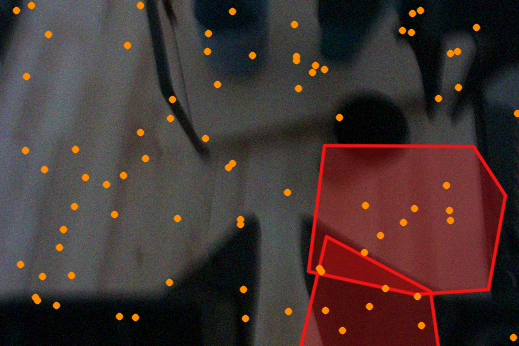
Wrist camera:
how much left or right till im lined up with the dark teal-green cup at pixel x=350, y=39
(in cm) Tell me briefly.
Something like 10.7 centimeters right.
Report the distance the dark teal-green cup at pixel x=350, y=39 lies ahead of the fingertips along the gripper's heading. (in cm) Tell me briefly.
It's 30.7 centimeters.
